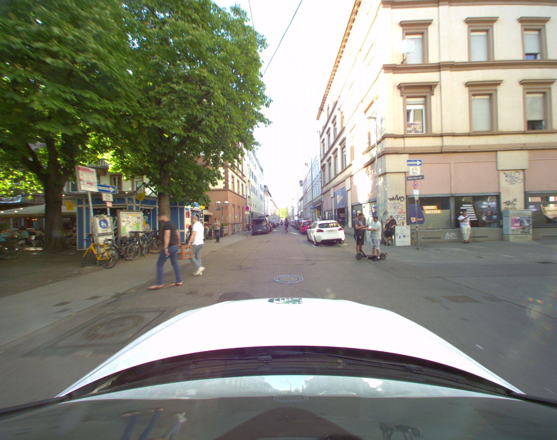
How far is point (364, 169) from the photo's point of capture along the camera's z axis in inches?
568

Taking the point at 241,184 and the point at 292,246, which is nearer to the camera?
the point at 292,246

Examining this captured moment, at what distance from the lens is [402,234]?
36.1 ft

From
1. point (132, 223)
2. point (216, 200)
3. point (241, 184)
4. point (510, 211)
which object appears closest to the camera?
point (132, 223)

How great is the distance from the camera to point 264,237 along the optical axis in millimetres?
18260

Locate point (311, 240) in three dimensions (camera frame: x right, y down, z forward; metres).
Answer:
(2.18, 1.58, 15.65)

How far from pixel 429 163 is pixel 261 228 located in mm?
17097

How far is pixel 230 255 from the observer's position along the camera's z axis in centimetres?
919

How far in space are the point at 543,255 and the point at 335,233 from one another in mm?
8011

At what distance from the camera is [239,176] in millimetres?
29182

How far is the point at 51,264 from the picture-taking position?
308 inches

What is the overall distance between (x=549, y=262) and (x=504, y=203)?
20.1 ft

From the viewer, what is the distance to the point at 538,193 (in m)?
11.3

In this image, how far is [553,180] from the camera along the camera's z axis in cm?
1129

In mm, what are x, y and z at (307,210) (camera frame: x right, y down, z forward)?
(6291, -2062, 52317)

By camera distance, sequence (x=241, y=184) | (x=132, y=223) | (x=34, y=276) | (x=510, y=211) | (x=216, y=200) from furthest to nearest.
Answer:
(x=241, y=184) > (x=216, y=200) > (x=510, y=211) > (x=132, y=223) > (x=34, y=276)

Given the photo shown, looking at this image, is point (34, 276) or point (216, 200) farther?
point (216, 200)

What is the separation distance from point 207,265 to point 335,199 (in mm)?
18261

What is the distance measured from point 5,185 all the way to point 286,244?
22.8m

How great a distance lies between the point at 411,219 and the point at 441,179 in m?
2.67

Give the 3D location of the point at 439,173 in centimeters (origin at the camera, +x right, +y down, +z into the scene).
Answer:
(856, -245, 1138)

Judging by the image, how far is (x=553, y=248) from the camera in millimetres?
9084

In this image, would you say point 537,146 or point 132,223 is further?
point 537,146
